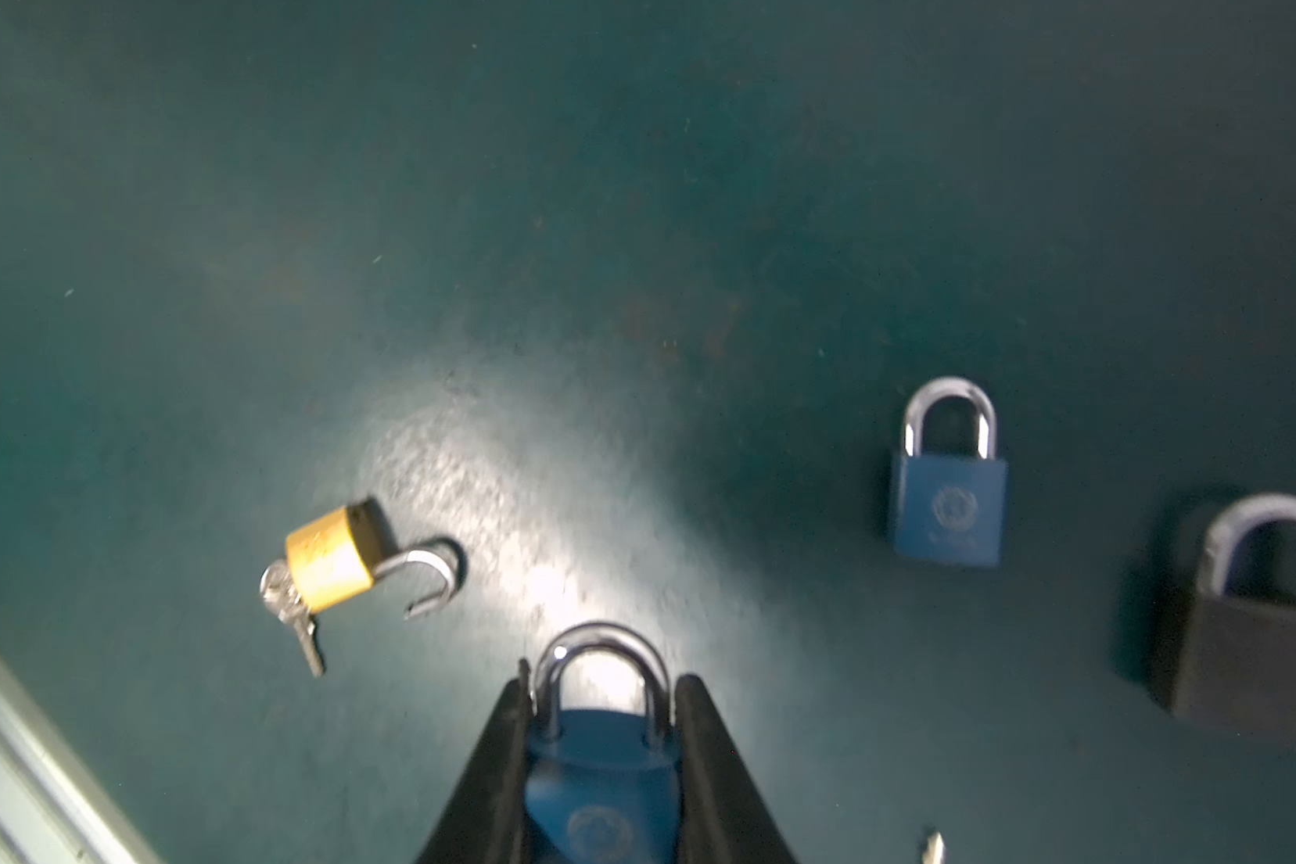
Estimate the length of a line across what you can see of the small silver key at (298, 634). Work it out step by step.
Actual span: about 3.8 cm
Endpoints: (267, 567), (318, 676)
Span in pixels = sqrt((318 - 267)^2 + (676 - 567)^2) = 120 px
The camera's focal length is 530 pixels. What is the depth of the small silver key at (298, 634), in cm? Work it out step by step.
Distance from the camera = focal length * actual span / span in pixels = 530 * 3.8 / 120 = 16.8 cm
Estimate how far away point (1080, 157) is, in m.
0.129
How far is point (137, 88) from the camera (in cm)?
17.7
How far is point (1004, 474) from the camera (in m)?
0.128
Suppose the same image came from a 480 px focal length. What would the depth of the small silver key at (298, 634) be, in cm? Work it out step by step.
Distance from the camera = focal length * actual span / span in pixels = 480 * 3.8 / 120 = 15.2 cm
